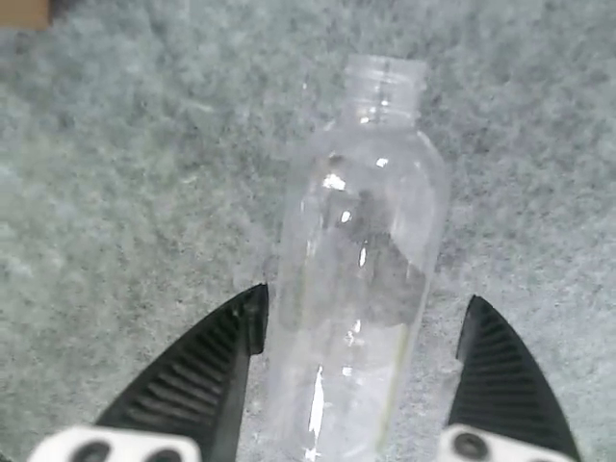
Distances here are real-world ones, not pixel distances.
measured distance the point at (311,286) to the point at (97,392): 4 inches
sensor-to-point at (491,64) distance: 5 inches
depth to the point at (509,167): 5 inches
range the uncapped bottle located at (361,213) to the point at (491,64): 2 inches
